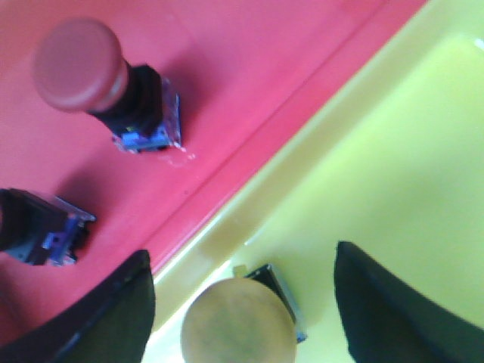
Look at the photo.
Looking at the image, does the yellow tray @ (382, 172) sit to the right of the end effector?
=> yes
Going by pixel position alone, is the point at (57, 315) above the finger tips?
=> No.
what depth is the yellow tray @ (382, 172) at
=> 194 millimeters from the camera.
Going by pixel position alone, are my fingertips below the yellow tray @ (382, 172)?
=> Yes.
